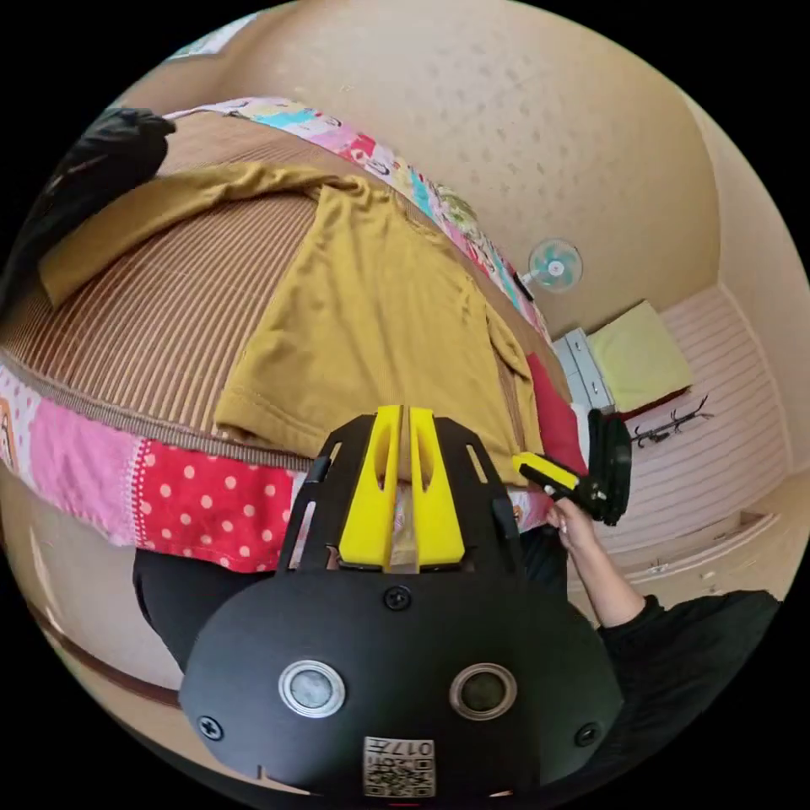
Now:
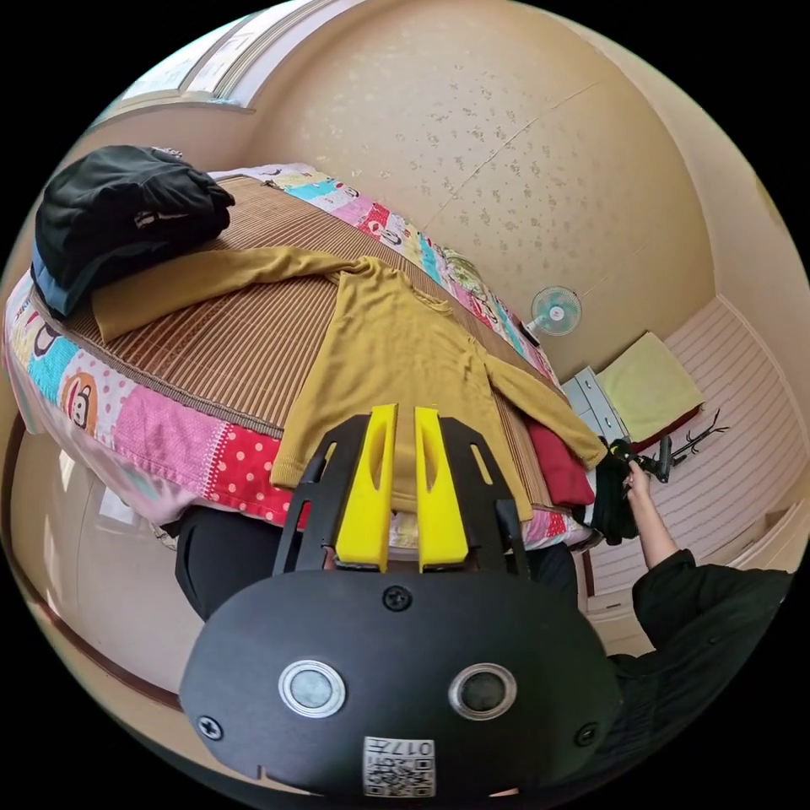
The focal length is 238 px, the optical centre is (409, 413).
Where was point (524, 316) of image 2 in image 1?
[520, 267]
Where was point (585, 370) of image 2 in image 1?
[577, 331]
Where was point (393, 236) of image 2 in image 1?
[380, 166]
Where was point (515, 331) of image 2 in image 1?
[511, 282]
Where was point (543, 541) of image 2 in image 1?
[535, 524]
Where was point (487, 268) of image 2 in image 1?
[484, 211]
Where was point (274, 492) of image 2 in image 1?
[220, 535]
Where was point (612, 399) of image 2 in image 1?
[601, 364]
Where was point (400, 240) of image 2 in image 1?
[388, 170]
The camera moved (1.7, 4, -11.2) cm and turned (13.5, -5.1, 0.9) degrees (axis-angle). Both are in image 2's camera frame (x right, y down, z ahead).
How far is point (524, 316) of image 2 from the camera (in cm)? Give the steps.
In image 1: (520, 267)
Lens distortion: too large to triangulate
Depth by eye: about 201.6 cm
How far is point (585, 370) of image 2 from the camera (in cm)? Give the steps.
In image 1: (577, 331)
Lens distortion: too large to triangulate
Depth by eye: about 233.4 cm
